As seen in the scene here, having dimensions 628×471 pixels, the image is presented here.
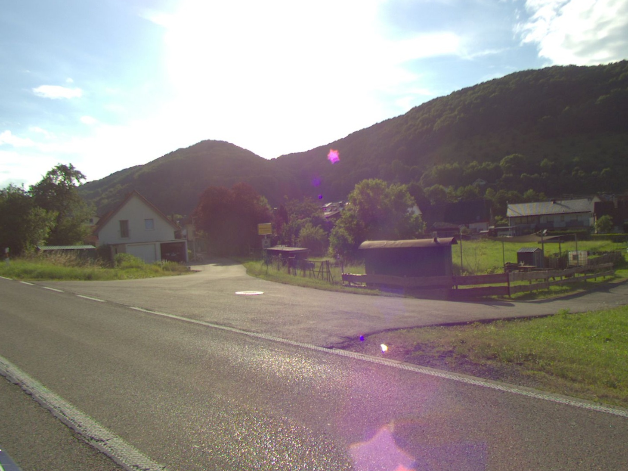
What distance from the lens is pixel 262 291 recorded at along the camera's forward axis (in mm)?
14388

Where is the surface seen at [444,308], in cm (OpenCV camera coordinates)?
(347, 186, 1126)

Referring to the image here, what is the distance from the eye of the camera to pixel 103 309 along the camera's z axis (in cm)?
932

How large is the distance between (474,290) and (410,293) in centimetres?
475

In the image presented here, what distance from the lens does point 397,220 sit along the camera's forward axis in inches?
1650

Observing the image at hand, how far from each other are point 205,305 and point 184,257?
124 feet

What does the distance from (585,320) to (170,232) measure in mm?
50133

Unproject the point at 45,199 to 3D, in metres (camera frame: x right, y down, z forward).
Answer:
(-20.62, -2.73, 33.82)

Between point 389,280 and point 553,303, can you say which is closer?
point 553,303

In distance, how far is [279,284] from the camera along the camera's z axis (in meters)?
17.0

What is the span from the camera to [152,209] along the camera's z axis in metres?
52.2

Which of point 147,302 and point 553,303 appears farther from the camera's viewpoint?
point 553,303

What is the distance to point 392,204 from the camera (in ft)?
146

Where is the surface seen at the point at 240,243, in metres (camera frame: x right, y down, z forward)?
(-9.10, 0.93, 54.17)

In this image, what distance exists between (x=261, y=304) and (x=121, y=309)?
10.0ft

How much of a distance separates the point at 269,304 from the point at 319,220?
2464 inches

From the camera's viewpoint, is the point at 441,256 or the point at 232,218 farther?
the point at 232,218

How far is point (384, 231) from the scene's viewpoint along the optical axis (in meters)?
42.4

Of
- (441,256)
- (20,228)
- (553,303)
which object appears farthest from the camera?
(20,228)

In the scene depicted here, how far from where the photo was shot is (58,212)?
36759 millimetres

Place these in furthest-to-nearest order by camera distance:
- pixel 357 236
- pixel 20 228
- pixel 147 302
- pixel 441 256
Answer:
pixel 357 236 → pixel 20 228 → pixel 441 256 → pixel 147 302

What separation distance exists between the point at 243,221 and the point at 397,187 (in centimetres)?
2089

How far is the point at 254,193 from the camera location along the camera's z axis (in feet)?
192
